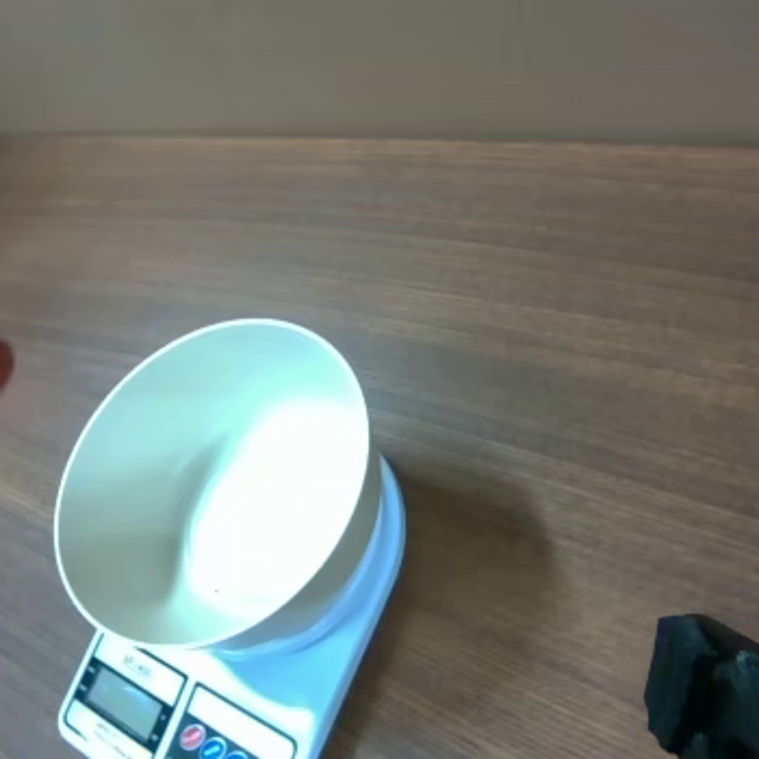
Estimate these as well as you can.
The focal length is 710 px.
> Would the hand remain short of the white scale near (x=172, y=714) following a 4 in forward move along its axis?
yes
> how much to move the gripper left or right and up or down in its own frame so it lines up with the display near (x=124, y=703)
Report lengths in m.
The in-plane displacement from the gripper axis to the display near (x=124, y=703) amounts to 0.112 m left and 0.240 m down.
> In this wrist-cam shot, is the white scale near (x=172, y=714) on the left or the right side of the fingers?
The answer is left.
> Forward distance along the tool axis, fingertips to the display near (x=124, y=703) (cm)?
20.0 cm more.
